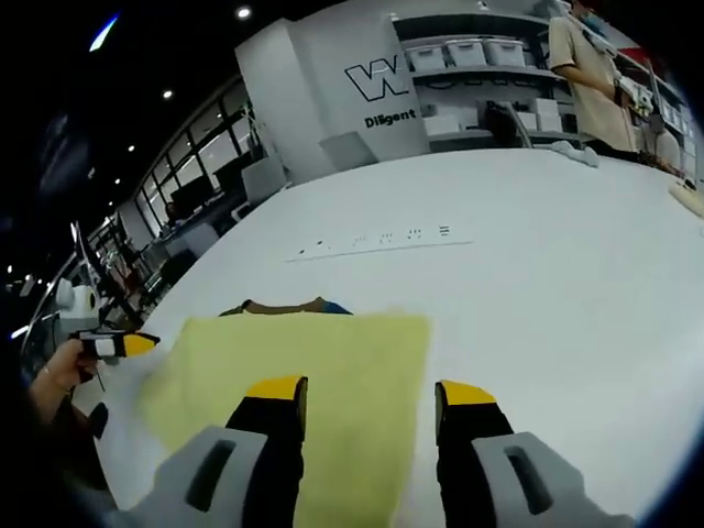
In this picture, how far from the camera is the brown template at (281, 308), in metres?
0.270m
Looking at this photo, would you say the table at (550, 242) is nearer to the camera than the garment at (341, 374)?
No
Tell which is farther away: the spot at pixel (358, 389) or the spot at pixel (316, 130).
The spot at pixel (316, 130)
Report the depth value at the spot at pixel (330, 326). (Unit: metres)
0.224m
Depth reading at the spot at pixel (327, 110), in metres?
1.975m
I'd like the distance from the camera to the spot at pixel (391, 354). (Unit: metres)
0.181m
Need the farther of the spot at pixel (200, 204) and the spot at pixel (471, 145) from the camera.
The spot at pixel (200, 204)
